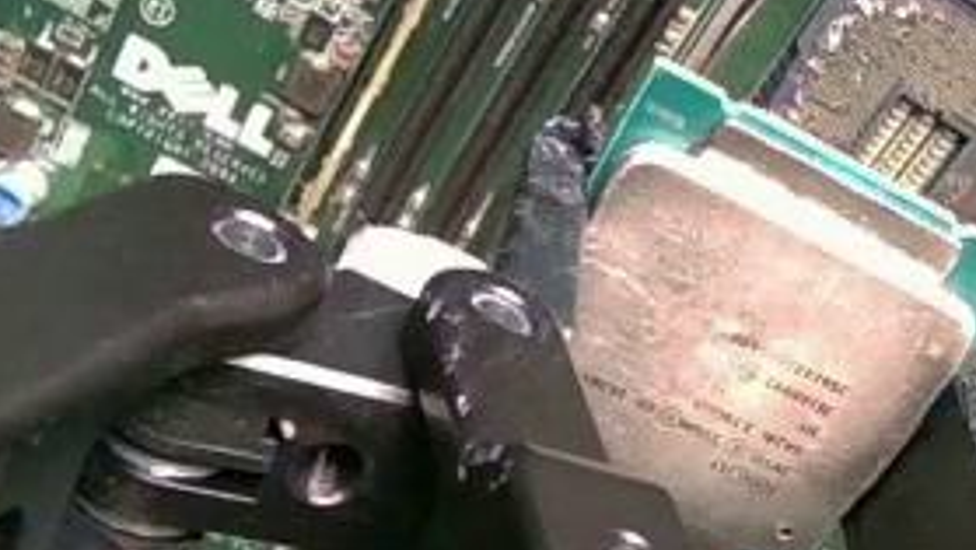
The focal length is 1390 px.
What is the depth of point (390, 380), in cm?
11.1
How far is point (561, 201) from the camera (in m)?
0.144
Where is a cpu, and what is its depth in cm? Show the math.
Location: (778, 366)
Edges: (586, 244), (913, 425)
Apparent span = sqrt((913 - 586)^2 + (425 - 244)^2) = 374 px
Physical span: about 4.0 cm
Distance from the camera = focal length * physical span / apparent span = 1390 * 4.0 / 374 = 14.9 cm
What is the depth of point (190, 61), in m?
0.215
